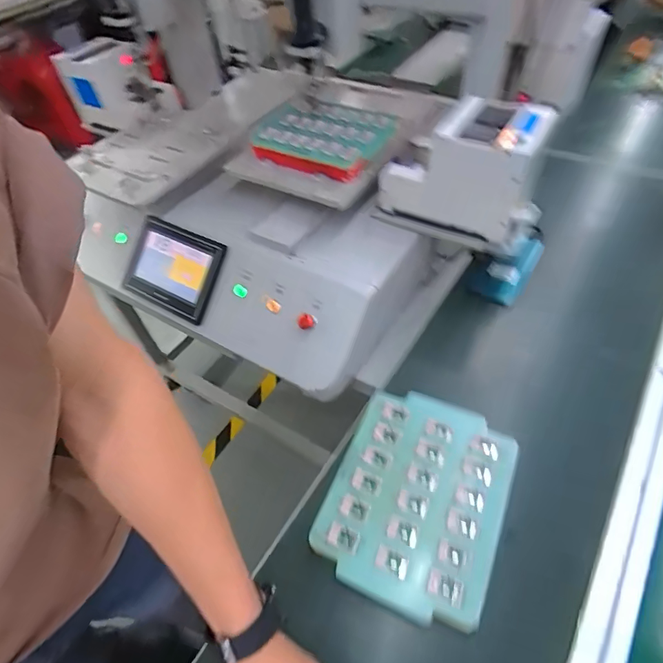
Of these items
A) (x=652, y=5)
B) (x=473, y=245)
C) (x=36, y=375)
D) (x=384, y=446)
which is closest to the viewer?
(x=36, y=375)

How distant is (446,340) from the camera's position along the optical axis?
69.8 centimetres

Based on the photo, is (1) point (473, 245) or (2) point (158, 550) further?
(1) point (473, 245)

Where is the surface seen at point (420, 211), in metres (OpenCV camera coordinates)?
(0.136, -0.184, 0.662)

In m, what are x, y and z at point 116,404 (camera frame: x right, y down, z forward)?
(-0.148, 0.050, 0.297)

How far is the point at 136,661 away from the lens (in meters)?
0.726

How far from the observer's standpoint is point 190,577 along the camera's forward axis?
1.075 ft

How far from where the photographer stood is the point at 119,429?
0.984 ft

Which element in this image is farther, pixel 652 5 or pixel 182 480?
pixel 652 5

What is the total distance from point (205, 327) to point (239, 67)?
105.4 centimetres

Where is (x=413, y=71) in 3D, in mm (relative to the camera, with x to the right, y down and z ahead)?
(248, -791, 1316)

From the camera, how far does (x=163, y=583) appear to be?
1.760 feet

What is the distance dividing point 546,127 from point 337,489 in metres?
0.523

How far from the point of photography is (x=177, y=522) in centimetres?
31.7

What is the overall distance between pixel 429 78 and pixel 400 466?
116.6cm

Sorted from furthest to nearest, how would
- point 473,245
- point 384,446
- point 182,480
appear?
1. point 473,245
2. point 384,446
3. point 182,480

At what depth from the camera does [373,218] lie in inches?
28.02

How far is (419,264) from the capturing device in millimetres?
763

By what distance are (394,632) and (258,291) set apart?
0.595 metres

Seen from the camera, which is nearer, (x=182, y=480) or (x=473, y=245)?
(x=182, y=480)

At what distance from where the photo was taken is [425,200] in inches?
25.58

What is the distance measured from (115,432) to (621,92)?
140.8cm

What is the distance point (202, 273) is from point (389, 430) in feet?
1.379
